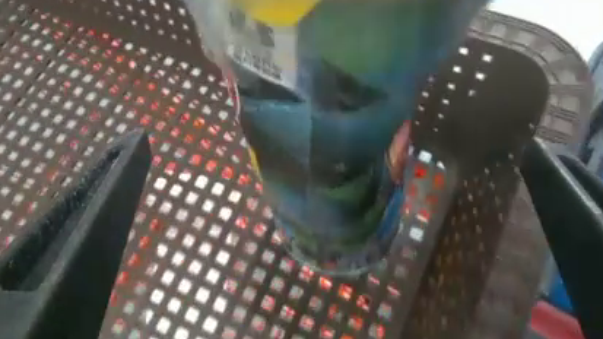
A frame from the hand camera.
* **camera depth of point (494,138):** 10.2 in
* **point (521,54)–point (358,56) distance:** 6.5 in
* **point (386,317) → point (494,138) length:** 4.5 in
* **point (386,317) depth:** 10.4 in
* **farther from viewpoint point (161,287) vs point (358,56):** point (161,287)
